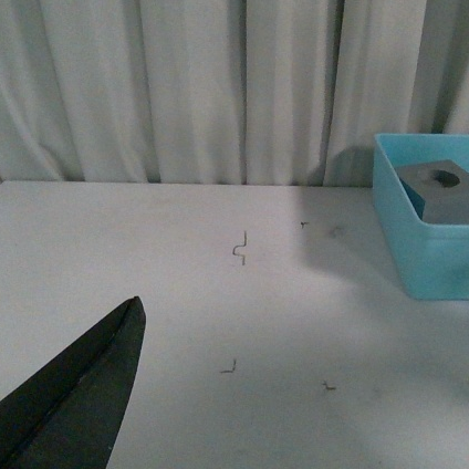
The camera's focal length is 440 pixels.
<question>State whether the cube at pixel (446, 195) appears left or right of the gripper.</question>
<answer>right</answer>
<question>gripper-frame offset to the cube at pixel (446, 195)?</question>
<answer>right 0.185 m / down 0.164 m / forward 0.361 m</answer>
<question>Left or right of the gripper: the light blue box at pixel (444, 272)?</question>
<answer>right</answer>
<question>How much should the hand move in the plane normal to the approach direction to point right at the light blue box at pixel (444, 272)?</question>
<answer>right 0.166 m / down 0.213 m</answer>
